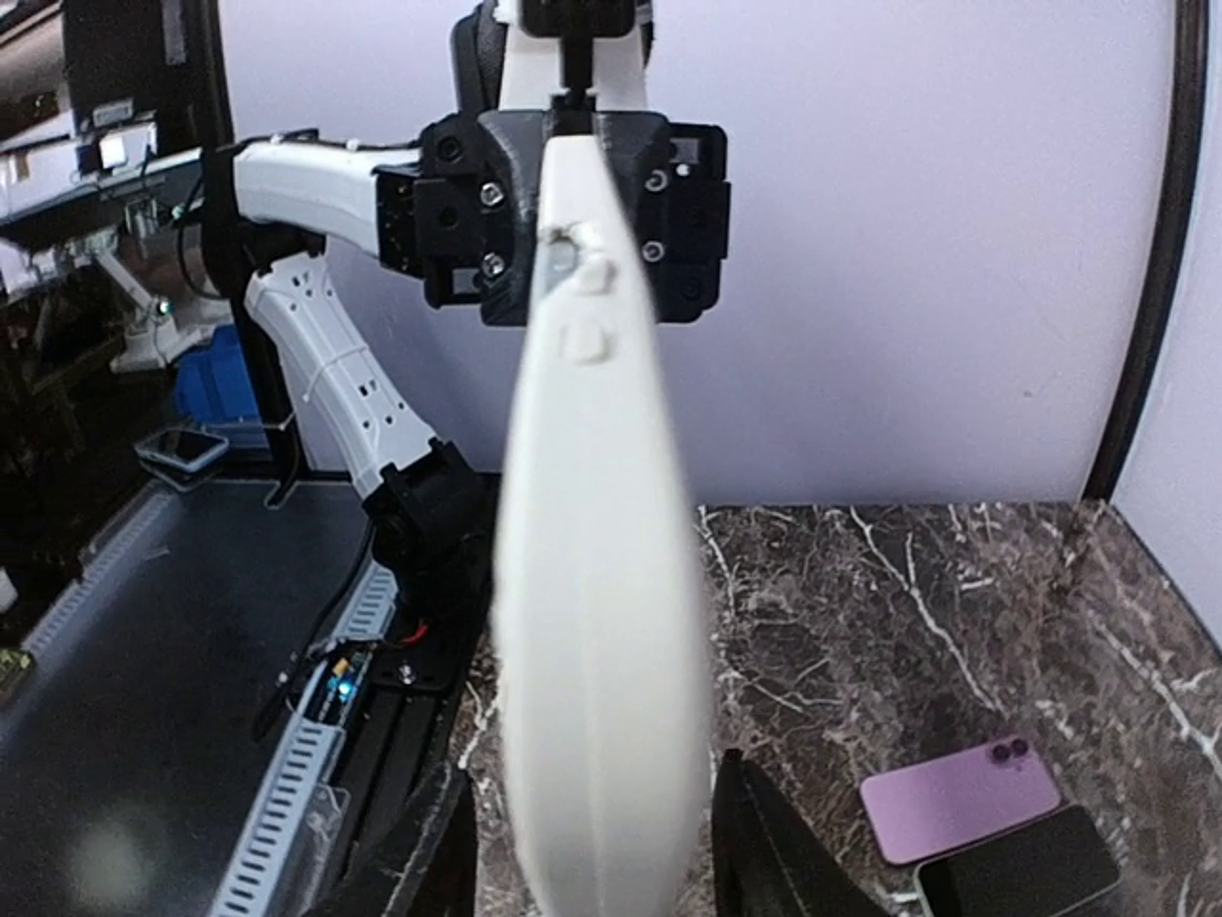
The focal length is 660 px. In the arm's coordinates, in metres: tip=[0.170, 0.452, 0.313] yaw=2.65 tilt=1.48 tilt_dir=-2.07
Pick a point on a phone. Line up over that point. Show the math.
Phone: at (936, 807)
Spot straight below the gripper: (595, 792)
Offset right in the picture ≈ 0.223 m
Offset up in the picture ≈ 0.131 m, after correcting for the viewing angle (in raw pixels, the point is below the landing spot)
Picture right, in the arm's axes = (cos(yaw), sin(yaw)) = (cos(2.65), sin(2.65)) = (-0.882, 0.472)
Picture up, in the arm's axes = (-sin(yaw), cos(yaw)) = (-0.472, -0.882)
Move = offset right * picture right + offset up * picture up = 0.223 * (-0.882, 0.472) + 0.131 * (-0.472, -0.882) = (-0.259, -0.010) m
Target = tip + move = (0.170, 0.452) + (-0.259, -0.010) = (-0.089, 0.442) m
Length of the move = sqrt((-0.259)^2 + (-0.010)^2) = 0.259 m
Lined up before moving (within 0.02 m)? 0.259 >= 0.02, so no
